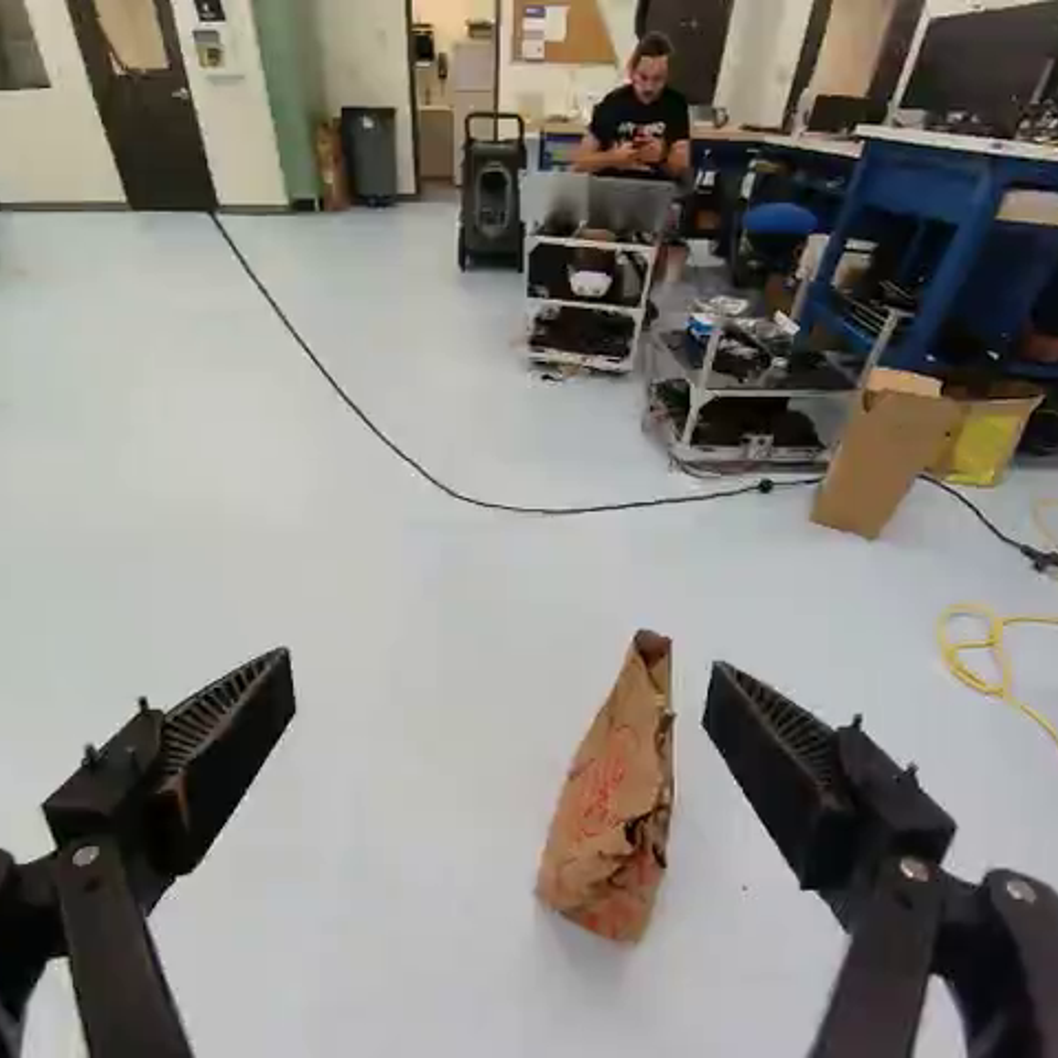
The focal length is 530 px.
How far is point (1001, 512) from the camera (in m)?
1.741
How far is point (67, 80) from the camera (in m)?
4.482
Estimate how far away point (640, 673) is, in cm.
81.8
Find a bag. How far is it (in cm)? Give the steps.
Location: (609, 805)
Edge pixels: (582, 926), (671, 642)
Size in the image = √((671 - 582)² + (926 - 642)²) = 298 px
True size ≈ 46.0 cm
Depth = focal length × true size / size in the image = 530 × 46.0 / 298 = 81.8 cm
